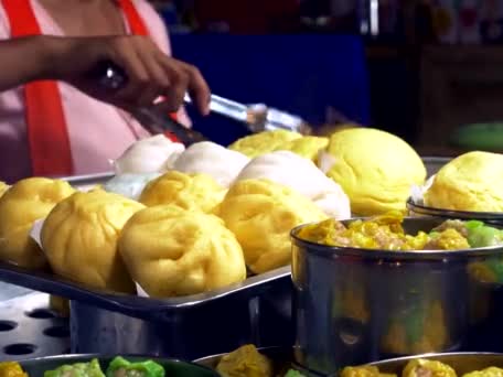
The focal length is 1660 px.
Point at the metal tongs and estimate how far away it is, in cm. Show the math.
Location: (216, 105)
Edge pixels: (102, 85), (311, 129)
Apparent size = sqrt((311 - 102)^2 + (129 - 85)^2) = 214 px
True size ≈ 21.9 cm
Depth = focal length * true size / apparent size = 1660 * 21.9 / 214 = 169.9 cm
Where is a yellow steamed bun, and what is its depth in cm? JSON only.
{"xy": [493, 186], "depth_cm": 115.4}
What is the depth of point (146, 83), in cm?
168.3
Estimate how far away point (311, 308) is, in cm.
103.6
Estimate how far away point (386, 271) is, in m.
1.004
